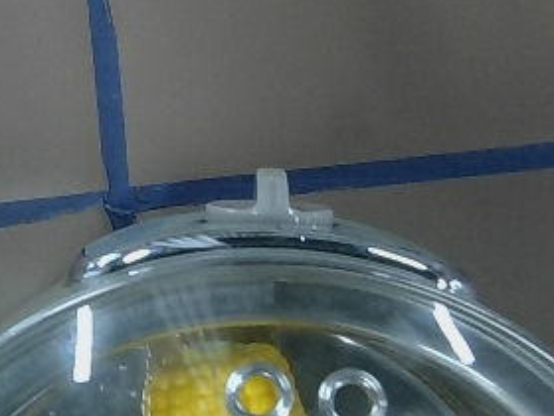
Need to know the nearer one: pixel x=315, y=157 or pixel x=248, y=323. Pixel x=248, y=323.
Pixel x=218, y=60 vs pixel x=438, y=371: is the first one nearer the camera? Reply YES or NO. NO.
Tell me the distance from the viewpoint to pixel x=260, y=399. 26.8 cm.
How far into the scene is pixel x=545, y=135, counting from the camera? 37.3 cm.
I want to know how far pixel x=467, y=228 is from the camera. 37.0 cm.
